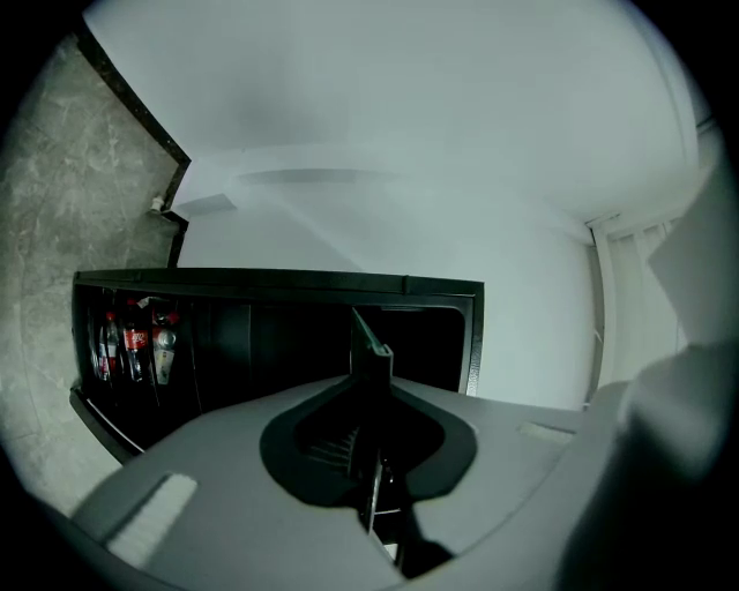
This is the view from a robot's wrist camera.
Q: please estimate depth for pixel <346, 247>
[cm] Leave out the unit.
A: 57
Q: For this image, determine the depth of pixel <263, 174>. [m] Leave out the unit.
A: 0.54
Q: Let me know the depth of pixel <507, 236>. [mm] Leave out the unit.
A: 649
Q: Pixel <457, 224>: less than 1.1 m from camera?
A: yes
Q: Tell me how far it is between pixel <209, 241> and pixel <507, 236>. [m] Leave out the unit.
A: 1.24
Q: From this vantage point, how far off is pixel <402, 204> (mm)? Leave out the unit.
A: 599
